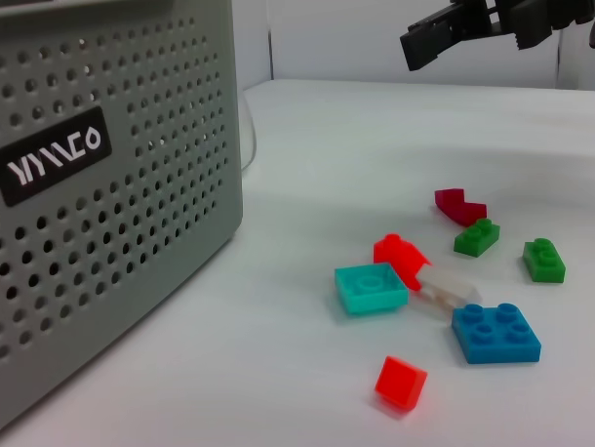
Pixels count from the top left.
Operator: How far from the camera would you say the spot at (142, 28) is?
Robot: Close to 272 mm.
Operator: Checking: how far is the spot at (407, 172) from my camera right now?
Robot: The depth is 504 mm.
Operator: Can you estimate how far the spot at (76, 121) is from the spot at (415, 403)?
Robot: Roughly 179 mm.
